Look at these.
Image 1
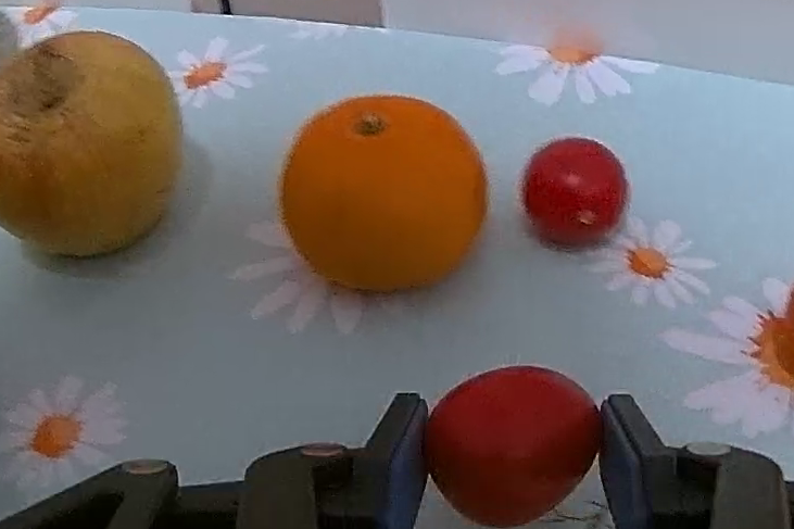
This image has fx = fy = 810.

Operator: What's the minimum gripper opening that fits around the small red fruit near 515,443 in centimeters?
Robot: 3.0
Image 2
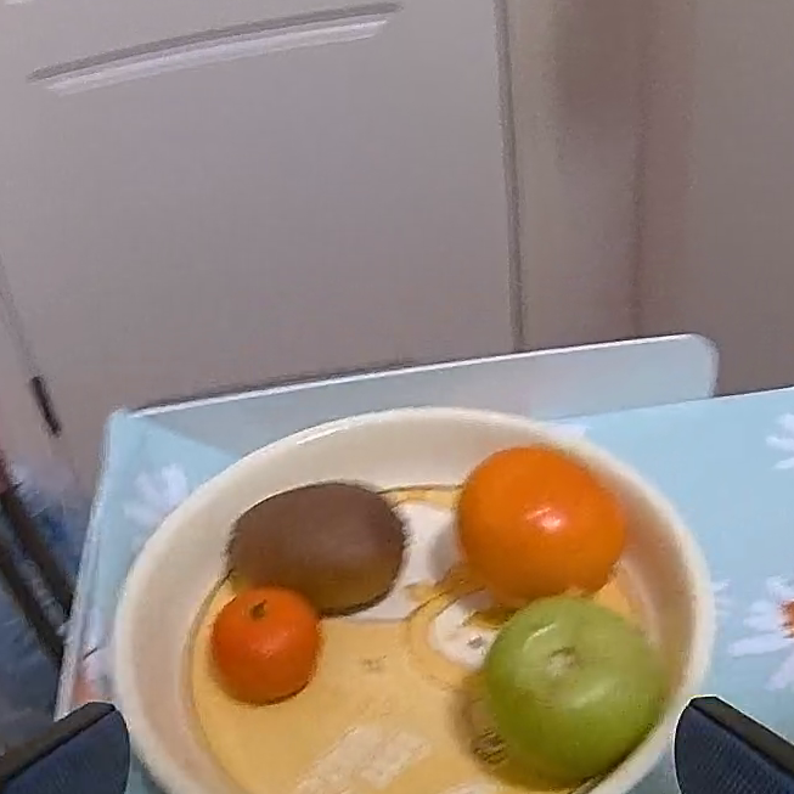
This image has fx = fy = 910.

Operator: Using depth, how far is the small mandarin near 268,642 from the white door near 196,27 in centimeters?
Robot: 100.8
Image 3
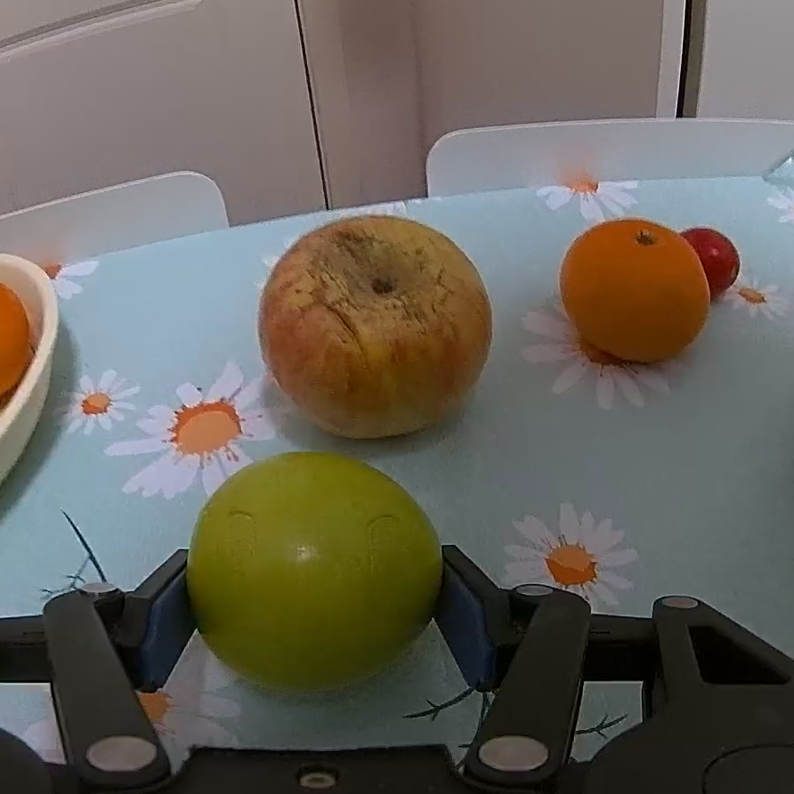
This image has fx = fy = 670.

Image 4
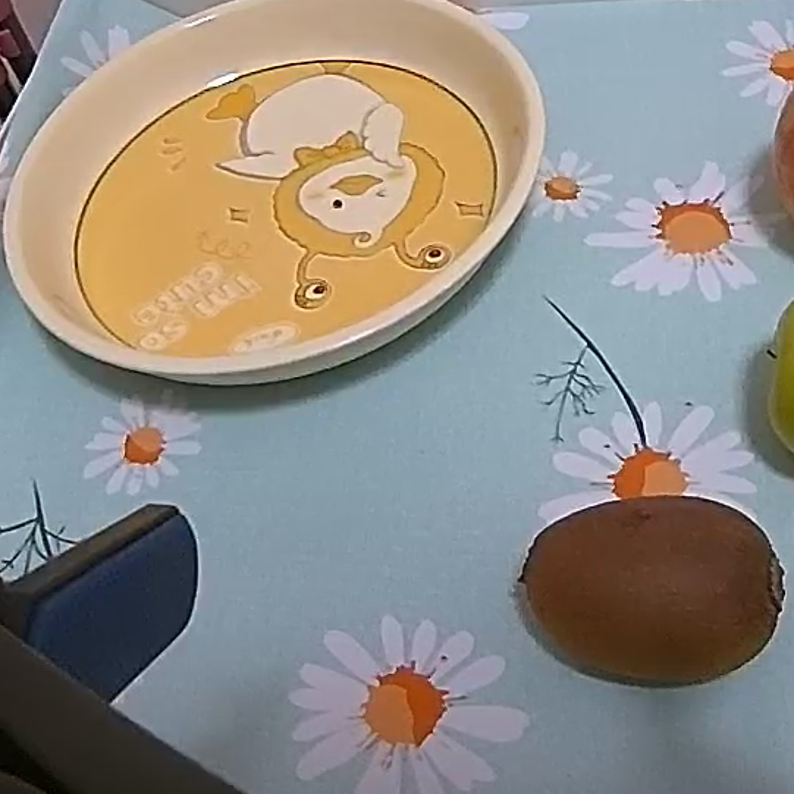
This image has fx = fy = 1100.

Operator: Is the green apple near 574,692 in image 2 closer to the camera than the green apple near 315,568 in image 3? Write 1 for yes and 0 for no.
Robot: 0
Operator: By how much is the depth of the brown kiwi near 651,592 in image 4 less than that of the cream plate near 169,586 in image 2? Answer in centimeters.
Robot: 6.4
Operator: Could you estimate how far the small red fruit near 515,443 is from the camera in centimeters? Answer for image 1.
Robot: 12.6
